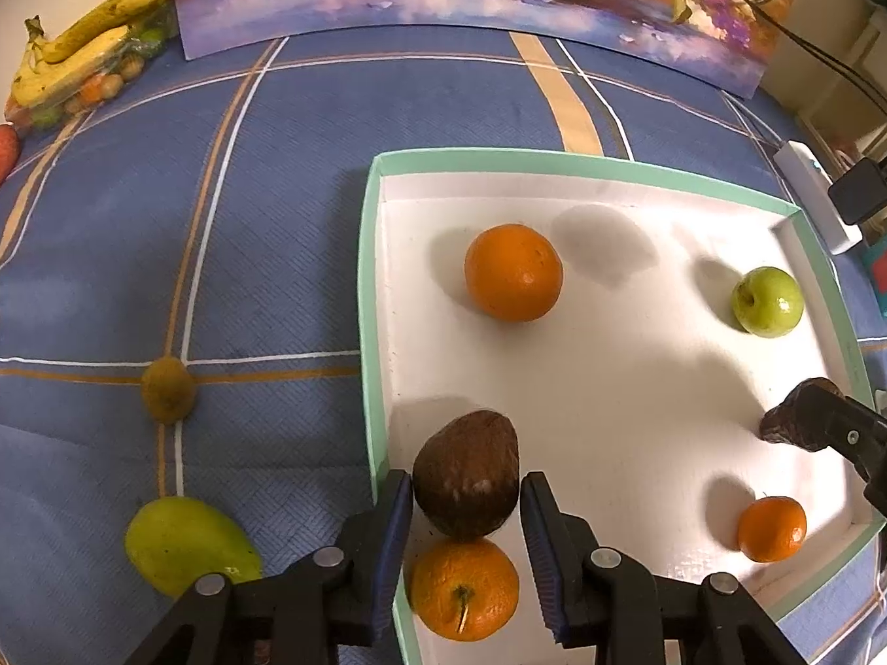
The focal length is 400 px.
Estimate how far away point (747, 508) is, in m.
0.154
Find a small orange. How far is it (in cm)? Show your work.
Pixel: (515, 273)
Endpoints: (464, 272), (562, 272)
Size in pixels = 562 − 464 = 98 px
Physical size ≈ 3.7 cm
Depth = focal length × physical size ÷ size in pixels = 400 × 3.7 ÷ 98 = 15.1 cm
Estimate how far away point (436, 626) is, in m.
0.106
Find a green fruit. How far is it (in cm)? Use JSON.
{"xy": [766, 300], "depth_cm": 15.6}
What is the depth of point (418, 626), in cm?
12.5
